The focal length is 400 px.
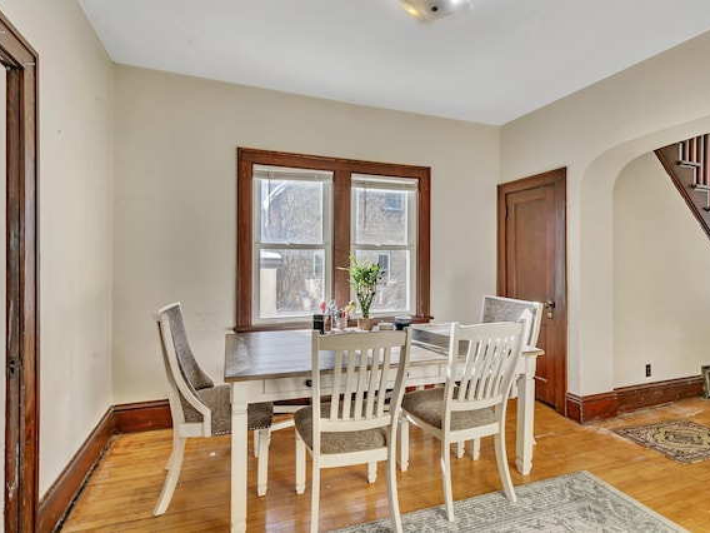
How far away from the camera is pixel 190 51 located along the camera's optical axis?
275cm

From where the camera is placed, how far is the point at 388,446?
191 cm

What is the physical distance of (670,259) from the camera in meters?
3.69

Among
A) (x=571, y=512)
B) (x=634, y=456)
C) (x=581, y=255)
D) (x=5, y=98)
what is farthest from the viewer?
(x=581, y=255)

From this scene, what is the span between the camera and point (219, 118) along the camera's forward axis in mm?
3210

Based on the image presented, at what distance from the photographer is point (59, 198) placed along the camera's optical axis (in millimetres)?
2049

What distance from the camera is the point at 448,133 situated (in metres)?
3.93

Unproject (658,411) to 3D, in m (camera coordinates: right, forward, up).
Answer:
(2.64, 3.43, -1.26)

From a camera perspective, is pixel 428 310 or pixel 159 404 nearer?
pixel 159 404

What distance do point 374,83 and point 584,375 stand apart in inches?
114

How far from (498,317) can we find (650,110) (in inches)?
69.2

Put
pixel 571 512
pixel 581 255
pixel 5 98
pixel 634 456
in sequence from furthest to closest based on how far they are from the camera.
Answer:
pixel 581 255 > pixel 634 456 > pixel 571 512 > pixel 5 98

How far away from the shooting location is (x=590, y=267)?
10.6ft

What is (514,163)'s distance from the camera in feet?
12.9

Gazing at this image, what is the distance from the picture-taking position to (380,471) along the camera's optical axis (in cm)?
250

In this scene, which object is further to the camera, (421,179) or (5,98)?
(421,179)

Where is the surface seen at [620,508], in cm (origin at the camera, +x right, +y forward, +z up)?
(138, 205, -125)

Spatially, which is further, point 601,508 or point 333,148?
point 333,148

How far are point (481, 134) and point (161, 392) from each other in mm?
3726

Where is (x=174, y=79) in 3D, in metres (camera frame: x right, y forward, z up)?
(-1.37, 3.08, 1.42)

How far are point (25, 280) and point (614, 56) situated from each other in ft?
11.8

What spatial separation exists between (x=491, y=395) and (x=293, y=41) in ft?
8.04

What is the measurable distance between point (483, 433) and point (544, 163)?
2.54 metres
